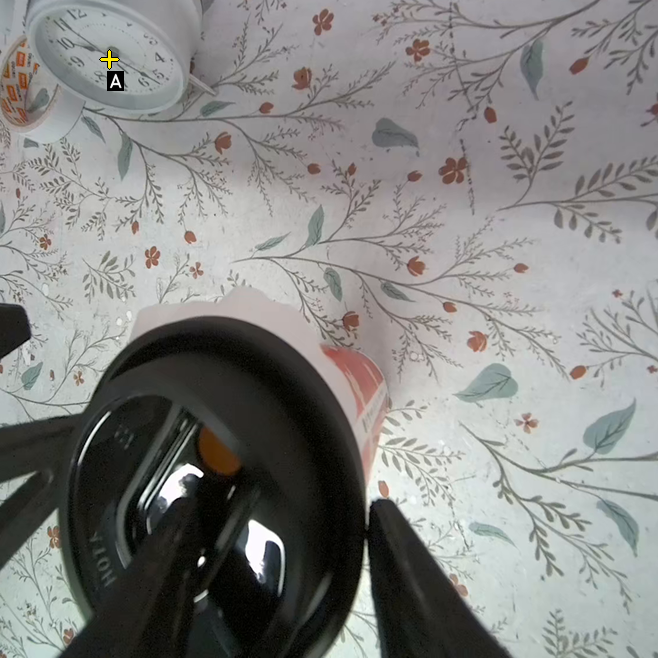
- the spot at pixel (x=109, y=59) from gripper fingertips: 300 mm
